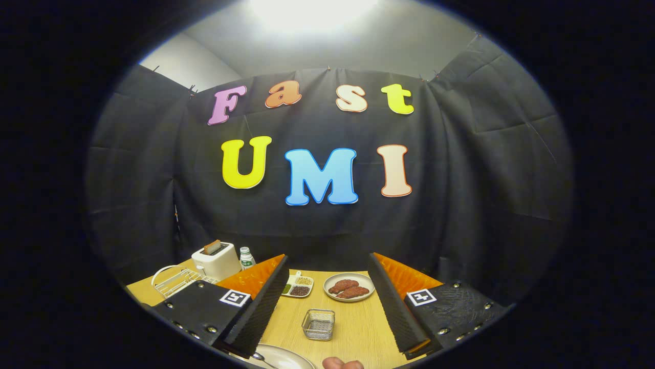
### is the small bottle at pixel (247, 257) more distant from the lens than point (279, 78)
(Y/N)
N

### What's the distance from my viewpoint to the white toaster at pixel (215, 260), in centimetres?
It's 45.5 centimetres away.

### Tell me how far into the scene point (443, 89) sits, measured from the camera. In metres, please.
I'd estimate 0.716 metres.

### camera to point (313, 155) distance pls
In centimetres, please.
80.0 centimetres or so.

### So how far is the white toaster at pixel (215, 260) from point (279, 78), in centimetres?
Around 117.9 centimetres.

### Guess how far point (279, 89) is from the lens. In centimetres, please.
81.2 centimetres or so.

